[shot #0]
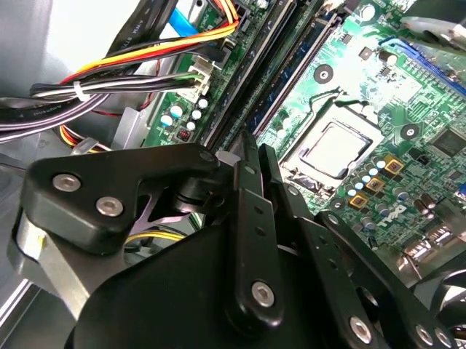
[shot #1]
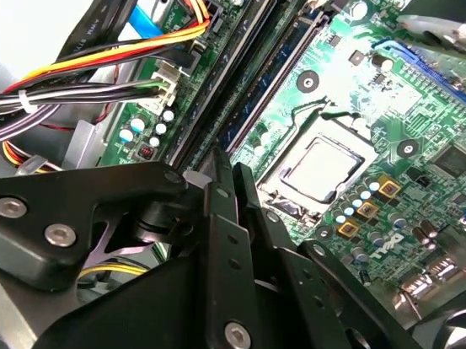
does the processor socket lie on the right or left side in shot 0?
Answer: right
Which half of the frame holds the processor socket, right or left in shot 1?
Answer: right
